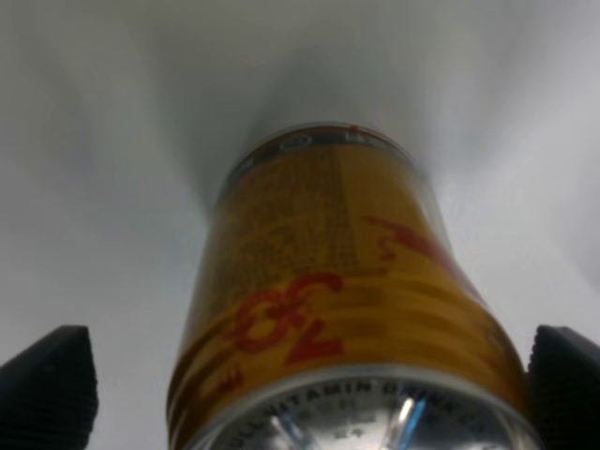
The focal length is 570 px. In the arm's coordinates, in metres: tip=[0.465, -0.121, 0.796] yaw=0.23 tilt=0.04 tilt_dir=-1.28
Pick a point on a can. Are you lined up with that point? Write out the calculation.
Can: pixel (334, 292)
Going straight down, the gripper lands at: (304, 247)
Offset right in the image ≈ 0.001 m
Offset up in the image ≈ 0.033 m (as if seen from straight overhead; perspective puts the point's pixel below the landing spot)
Image right, in the arm's axes = (cos(yaw), sin(yaw)) = (cos(0.23), sin(0.23)) = (0.974, 0.228)
Image up, in the arm's axes = (-sin(yaw), cos(yaw)) = (-0.228, 0.974)
Move = offset right * image right + offset up * image up = 0.001 * (0.974, 0.228) + 0.033 * (-0.228, 0.974) = (-0.007, 0.032) m
Goal = tip + move = (0.465, -0.121) + (-0.007, 0.032) = (0.458, -0.089) m
Length of the move = sqrt((-0.007)^2 + 0.032^2) = 0.033 m
Lined up (within 0.02 m)? 0.033 >= 0.02, so no
